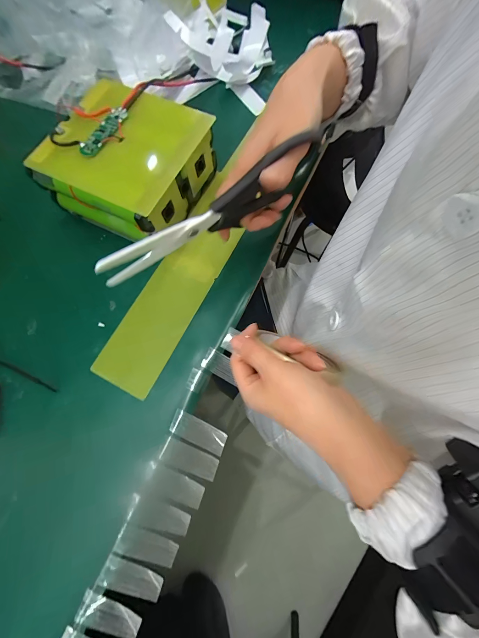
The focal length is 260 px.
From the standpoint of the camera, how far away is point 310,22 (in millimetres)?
467

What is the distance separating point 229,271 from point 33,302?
8.54 inches

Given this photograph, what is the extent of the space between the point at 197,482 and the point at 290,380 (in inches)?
5.21

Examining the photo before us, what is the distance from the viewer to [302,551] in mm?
810

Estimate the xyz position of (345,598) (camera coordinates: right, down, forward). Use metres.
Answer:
(0.289, 0.763, 0.733)

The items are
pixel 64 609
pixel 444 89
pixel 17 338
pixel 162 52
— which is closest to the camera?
pixel 444 89

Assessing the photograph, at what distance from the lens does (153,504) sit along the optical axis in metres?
0.227

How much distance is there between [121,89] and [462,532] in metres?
0.449

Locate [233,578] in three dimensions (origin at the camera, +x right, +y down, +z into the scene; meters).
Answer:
(-0.018, 0.750, 0.773)

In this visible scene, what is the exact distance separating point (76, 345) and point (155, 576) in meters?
0.217

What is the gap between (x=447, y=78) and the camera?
18.4cm

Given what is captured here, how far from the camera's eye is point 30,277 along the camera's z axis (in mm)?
292

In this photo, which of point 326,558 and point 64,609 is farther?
point 326,558

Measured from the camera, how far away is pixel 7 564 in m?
0.220

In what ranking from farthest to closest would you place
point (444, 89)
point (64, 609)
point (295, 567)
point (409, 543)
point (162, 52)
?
point (295, 567) → point (162, 52) → point (64, 609) → point (444, 89) → point (409, 543)

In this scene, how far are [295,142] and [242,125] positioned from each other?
0.288 m

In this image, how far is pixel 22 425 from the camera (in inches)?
9.95

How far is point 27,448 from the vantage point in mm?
251

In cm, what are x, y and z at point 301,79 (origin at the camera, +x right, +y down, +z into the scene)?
(4.7, -18.2, 19.7)

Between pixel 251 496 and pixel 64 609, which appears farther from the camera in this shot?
pixel 251 496

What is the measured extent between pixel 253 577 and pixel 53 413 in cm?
86.6

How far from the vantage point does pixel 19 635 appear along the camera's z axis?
206 mm

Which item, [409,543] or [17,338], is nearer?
[409,543]
